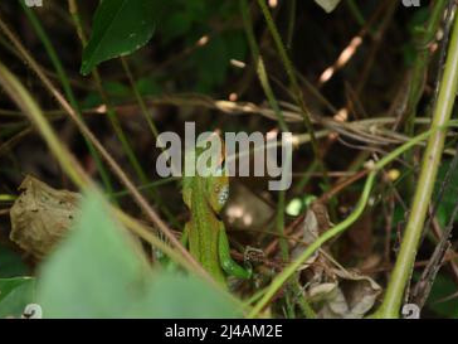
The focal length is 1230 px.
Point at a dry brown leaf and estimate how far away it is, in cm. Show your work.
Position in the image: (42, 216)
Edge pixels: (27, 250), (53, 189)
Apparent size = √((53 - 27)² + (250 - 189)²) = 66 px
True size ≈ 4.7 cm
Depth = focal length · true size / apparent size = 1230 · 4.7 / 66 = 87.6 cm
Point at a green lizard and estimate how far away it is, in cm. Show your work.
Position in the image: (209, 224)
Edge pixels: (196, 150), (222, 281)
Apparent size = √((222 - 196)² + (281 - 150)²) = 134 px
True size ≈ 9.9 cm
Depth = focal length · true size / apparent size = 1230 · 9.9 / 134 = 90.9 cm
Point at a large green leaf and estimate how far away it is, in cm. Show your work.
Position in the image: (118, 279)
Edge pixels: (50, 258), (237, 314)
Apparent size = √((237 - 50)² + (314 - 258)²) = 195 px
True size ≈ 8.9 cm
Depth = focal length · true size / apparent size = 1230 · 8.9 / 195 = 56.1 cm
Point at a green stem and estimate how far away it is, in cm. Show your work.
Position in the image: (339, 226)
Edge pixels: (248, 316), (442, 125)
Apparent size = √((442 - 248)² + (316 - 125)²) = 272 px
True size ≈ 16.8 cm
Depth = focal length · true size / apparent size = 1230 · 16.8 / 272 = 76.0 cm
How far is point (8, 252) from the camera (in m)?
0.962
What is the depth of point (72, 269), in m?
0.557
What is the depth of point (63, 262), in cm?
55.6
